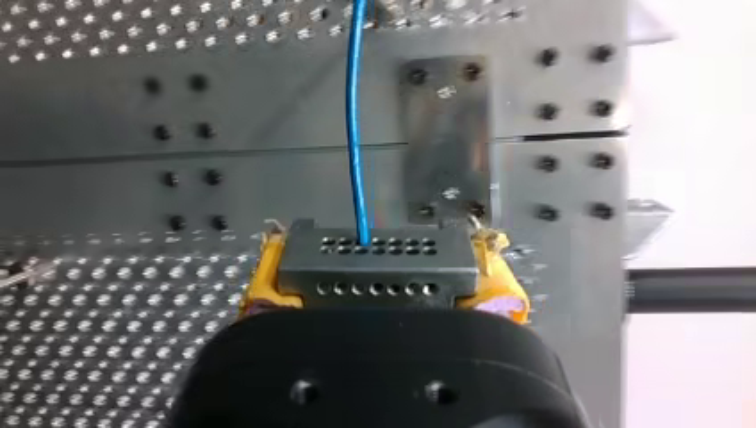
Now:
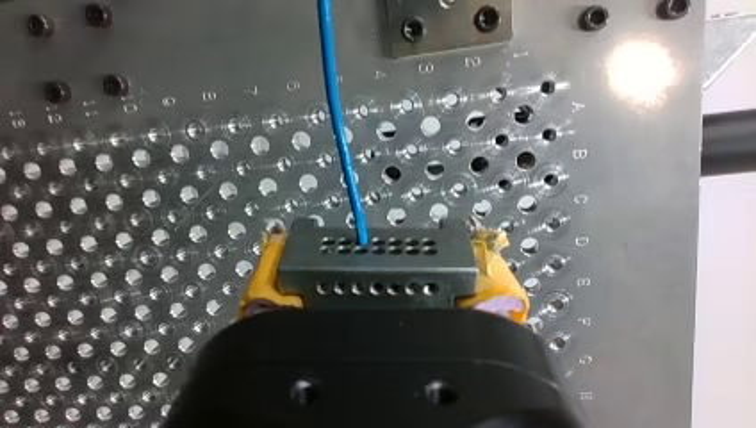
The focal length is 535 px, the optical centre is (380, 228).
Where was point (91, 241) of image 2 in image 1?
[187, 327]
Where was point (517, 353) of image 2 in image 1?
on the gripper
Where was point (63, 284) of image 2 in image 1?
[161, 356]
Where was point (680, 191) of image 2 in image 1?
[614, 329]
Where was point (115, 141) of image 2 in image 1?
[214, 260]
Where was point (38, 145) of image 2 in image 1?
[158, 257]
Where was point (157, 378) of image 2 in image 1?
out of view
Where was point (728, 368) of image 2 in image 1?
out of view
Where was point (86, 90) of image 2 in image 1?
[198, 224]
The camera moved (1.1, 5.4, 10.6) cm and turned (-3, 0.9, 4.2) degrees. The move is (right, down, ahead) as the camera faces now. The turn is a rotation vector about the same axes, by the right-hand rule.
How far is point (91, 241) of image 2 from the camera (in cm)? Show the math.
Same point in image 1: (187, 327)
Lens distortion: small
Corrected for the turn = (187, 327) rotated by (3, -0.9, -4.2) degrees = (186, 313)
Parallax in x = 186 - 91 = 95 px
Pixels from centre = 186 - 380 = -194 px
Depth = (focal length * move right - pixels from centre * move ahead) / parallax = (535 * 1.1 - (-194) * 10.6) / 95 = (588.5 - (-2056.4)) / 95 = 2644.9 / 95 = 27.8 cm
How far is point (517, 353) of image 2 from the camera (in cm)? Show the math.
Same point in image 1: it moves with the camera, so can't triangulate
Estimated depth: about 8.0 cm
